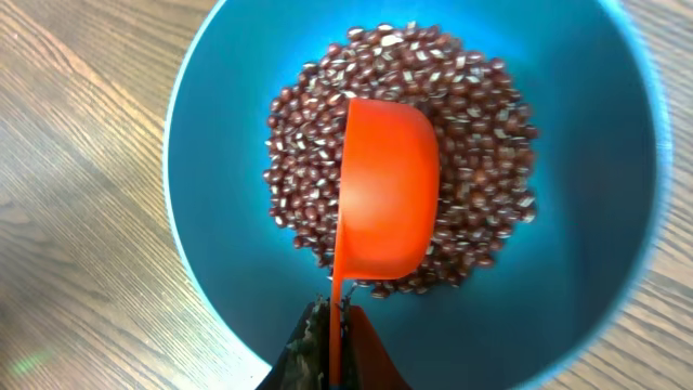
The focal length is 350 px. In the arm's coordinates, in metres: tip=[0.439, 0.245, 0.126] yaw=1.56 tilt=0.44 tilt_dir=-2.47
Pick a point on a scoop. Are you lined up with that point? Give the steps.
Scoop: at (389, 195)
Spot straight below the gripper: (403, 231)
Offset right in the picture ≈ 0.011 m (measured parallel to the ground, though from here the point appears left of the landing spot)
Offset up in the picture ≈ 0.034 m
Picture right, in the arm's axes = (cos(yaw), sin(yaw)) = (cos(1.56), sin(1.56)) = (0.011, 1.000)
Picture up, in the arm's axes = (-sin(yaw), cos(yaw)) = (-1.000, 0.011)
Move = offset right × picture right + offset up × picture up = 0.011 × (0.011, 1.000) + 0.034 × (-1.000, 0.011) = (-0.034, 0.011) m
New position = tip + move = (0.439, 0.245) + (-0.034, 0.011) = (0.405, 0.256) m
Distance to move = √((-0.034)² + 0.011²) = 0.036 m
Lined up (within 0.02 m)? 0.036 ≥ 0.02, so no
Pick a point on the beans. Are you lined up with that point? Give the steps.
Beans: at (482, 163)
Spot straight below the gripper: (403, 231)
Offset right in the picture ≈ 0.040 m
Offset up in the picture ≈ 0.043 m
Picture right, in the arm's axes = (cos(yaw), sin(yaw)) = (cos(1.56), sin(1.56)) = (0.011, 1.000)
Picture up, in the arm's axes = (-sin(yaw), cos(yaw)) = (-1.000, 0.011)
Move = offset right × picture right + offset up × picture up = 0.040 × (0.011, 1.000) + 0.043 × (-1.000, 0.011) = (-0.043, 0.040) m
New position = tip + move = (0.439, 0.245) + (-0.043, 0.040) = (0.396, 0.285) m
Distance to move = √((-0.043)² + 0.040²) = 0.059 m
Lined up (within 0.02 m)? 0.059 ≥ 0.02, so no
